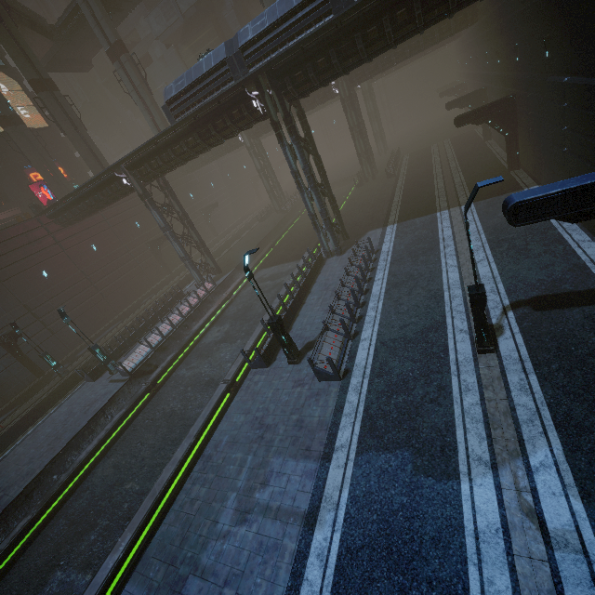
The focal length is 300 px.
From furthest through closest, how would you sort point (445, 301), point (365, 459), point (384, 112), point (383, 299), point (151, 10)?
point (384, 112) → point (151, 10) → point (383, 299) → point (445, 301) → point (365, 459)

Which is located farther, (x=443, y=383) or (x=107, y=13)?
(x=107, y=13)

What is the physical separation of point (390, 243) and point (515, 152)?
11277 millimetres

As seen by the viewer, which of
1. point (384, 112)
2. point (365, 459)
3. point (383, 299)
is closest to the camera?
point (365, 459)

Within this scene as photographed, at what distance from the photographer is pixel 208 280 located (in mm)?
30469

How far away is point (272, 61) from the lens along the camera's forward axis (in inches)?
611

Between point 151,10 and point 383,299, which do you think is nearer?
point 383,299

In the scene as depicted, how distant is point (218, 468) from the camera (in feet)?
34.9

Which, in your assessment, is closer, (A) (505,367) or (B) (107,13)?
(A) (505,367)

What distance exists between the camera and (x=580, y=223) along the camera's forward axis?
13703 millimetres

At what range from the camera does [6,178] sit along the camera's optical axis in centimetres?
3597

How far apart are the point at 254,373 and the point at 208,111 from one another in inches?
638

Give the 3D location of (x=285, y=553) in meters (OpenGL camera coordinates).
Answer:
(-0.30, -6.55, -7.61)

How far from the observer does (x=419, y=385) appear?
10.1 metres

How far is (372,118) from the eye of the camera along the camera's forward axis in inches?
1820

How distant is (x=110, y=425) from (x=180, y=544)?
1019 centimetres

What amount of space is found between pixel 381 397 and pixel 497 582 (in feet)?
16.7

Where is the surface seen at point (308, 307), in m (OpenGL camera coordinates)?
(0.63, -0.58, -17.56)

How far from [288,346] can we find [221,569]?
7503 mm

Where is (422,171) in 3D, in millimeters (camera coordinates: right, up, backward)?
(13220, 13318, -31453)

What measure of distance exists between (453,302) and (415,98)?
66089 millimetres

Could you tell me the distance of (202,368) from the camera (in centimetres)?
1888

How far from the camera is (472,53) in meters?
34.4
